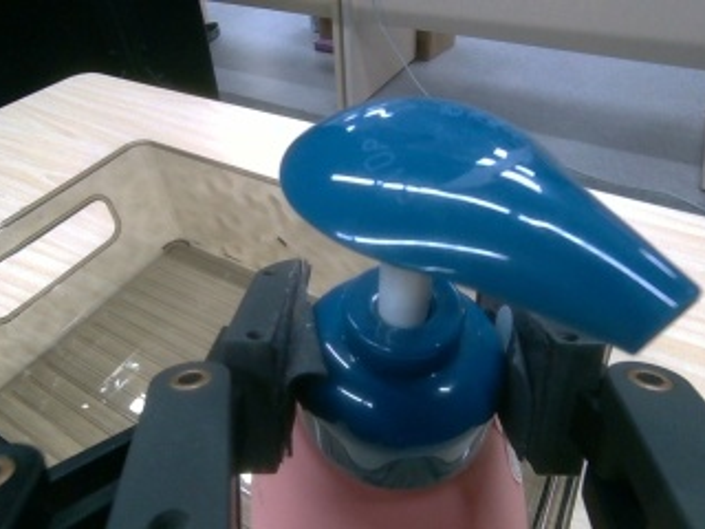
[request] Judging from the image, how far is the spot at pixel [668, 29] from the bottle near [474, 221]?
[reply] ~141.4 centimetres
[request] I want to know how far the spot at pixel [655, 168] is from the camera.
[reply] ~140.2 centimetres
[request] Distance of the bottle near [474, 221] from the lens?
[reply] ~5.5 centimetres
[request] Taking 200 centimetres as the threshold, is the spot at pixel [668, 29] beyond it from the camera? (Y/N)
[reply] N
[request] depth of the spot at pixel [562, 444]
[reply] ~7.4 centimetres
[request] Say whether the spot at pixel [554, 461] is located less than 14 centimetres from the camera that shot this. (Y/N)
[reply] Y
